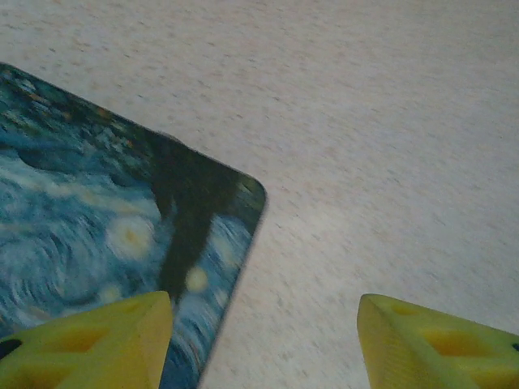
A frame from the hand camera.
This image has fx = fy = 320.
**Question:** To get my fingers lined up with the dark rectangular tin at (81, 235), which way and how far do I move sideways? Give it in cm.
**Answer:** left 8.9 centimetres

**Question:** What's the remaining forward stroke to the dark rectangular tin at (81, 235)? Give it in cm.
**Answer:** about 5.8 centimetres

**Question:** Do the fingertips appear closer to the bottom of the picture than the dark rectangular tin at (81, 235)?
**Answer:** yes

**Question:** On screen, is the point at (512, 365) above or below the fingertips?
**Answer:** below

